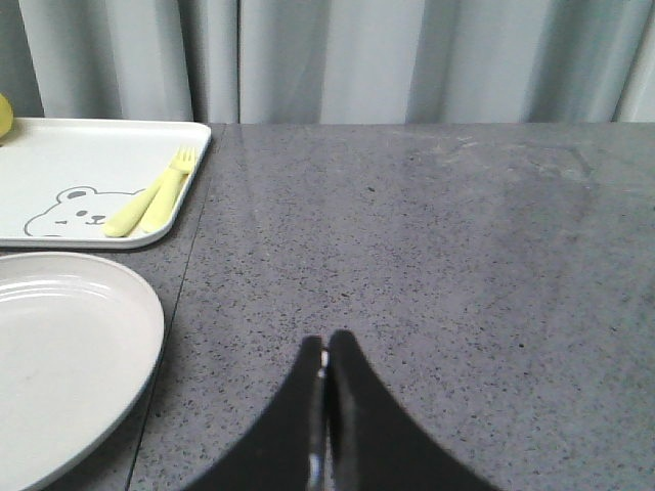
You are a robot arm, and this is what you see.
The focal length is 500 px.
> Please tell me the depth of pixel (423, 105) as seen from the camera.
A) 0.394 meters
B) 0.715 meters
B) 0.715 meters
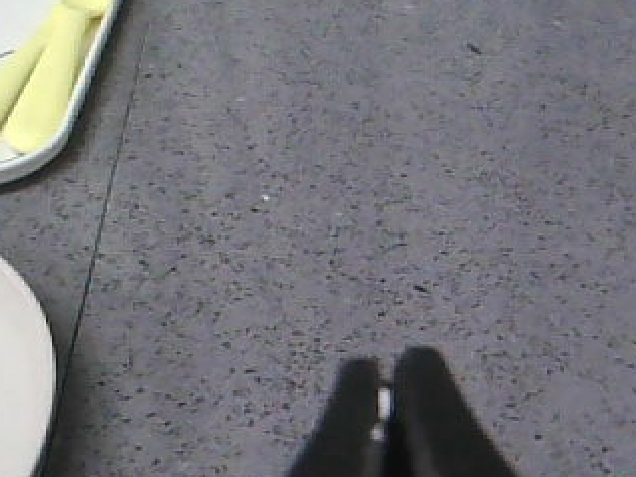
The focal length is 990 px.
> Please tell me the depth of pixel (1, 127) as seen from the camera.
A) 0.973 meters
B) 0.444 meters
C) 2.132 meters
B) 0.444 meters
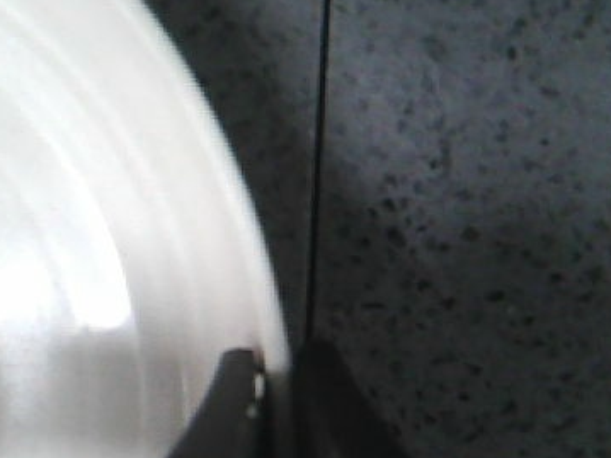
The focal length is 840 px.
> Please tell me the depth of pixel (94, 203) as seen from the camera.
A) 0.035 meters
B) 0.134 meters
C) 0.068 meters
B) 0.134 meters
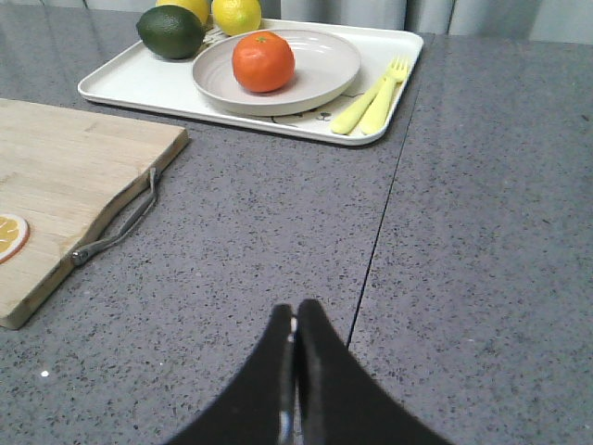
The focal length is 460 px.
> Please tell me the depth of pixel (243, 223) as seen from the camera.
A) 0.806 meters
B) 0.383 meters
B) 0.383 meters
